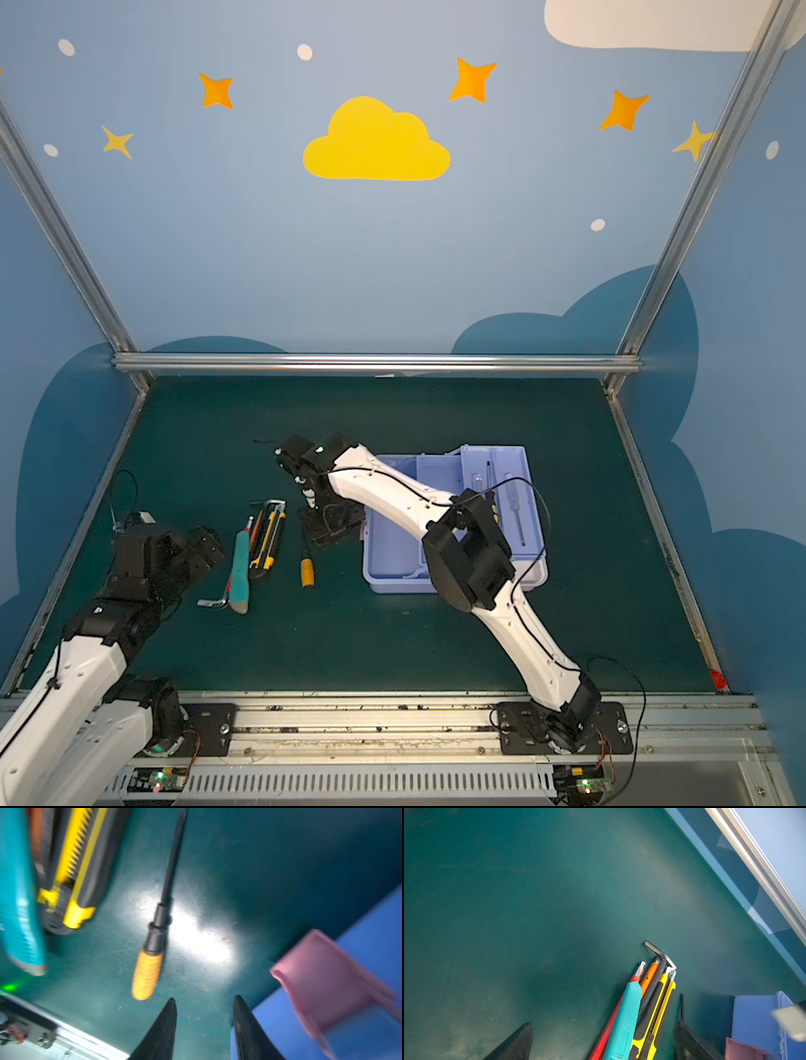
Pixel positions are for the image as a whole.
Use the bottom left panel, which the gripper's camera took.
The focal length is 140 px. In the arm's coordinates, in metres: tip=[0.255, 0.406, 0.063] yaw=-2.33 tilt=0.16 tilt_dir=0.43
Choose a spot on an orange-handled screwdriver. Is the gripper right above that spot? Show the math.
Orange-handled screwdriver: pixel (152, 951)
Going straight down, the gripper lands at: (207, 962)
Offset right in the image ~ -0.050 m
Offset up in the image ~ 0.013 m
Image right, in the arm's axes = (cos(yaw), sin(yaw)) = (cos(-2.33), sin(-2.33)) = (-0.688, -0.725)
Image up, in the arm's axes = (-sin(yaw), cos(yaw)) = (0.725, -0.688)
Move = offset right * image right + offset up * image up = -0.050 * (-0.688, -0.725) + 0.013 * (0.725, -0.688) = (0.044, 0.027) m
Target = tip + move = (0.255, 0.406) + (0.044, 0.027) = (0.299, 0.433) m
Distance to move = sqrt(0.044**2 + 0.027**2) = 0.052 m
Lined up (within 0.02 m)? 0.052 >= 0.02, so no
